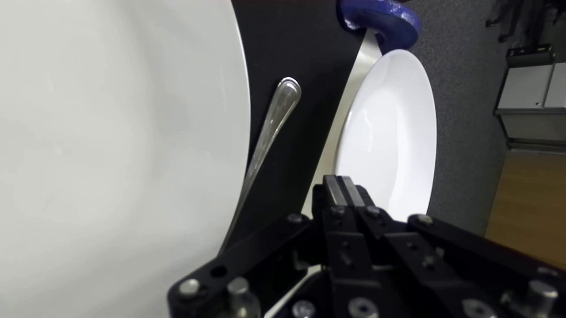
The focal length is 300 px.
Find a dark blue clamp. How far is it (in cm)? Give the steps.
Location: (385, 22)
Edges: (341, 27), (420, 27)
Apparent span = 420 - 341 = 79 px
True span: about 6.0 cm
Distance from the camera = focal length * true span / apparent span = 300 * 6.0 / 79 = 22.8 cm
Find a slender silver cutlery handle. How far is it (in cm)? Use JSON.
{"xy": [274, 121], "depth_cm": 18.4}
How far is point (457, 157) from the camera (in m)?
2.344
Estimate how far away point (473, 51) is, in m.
2.283
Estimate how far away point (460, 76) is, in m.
2.199
